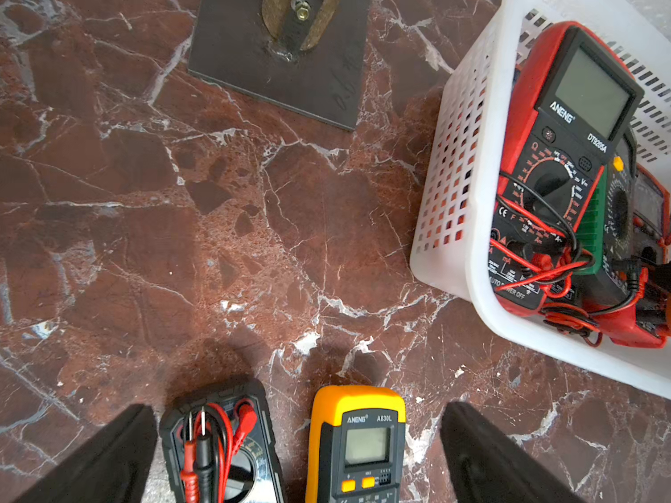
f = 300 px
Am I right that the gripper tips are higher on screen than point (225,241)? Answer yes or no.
No.
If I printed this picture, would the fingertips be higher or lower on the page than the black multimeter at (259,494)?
Higher.
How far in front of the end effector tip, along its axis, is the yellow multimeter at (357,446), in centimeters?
6.5 cm.
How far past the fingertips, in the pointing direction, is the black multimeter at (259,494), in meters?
0.041 m.
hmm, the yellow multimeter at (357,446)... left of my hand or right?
Right.
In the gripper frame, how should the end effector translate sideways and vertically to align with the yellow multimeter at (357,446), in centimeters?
Right: 4.1 cm; down: 12.0 cm.
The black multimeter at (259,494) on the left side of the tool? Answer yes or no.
Yes.
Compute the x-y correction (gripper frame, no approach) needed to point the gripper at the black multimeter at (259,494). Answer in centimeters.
Left: 2.4 cm; down: 12.7 cm.
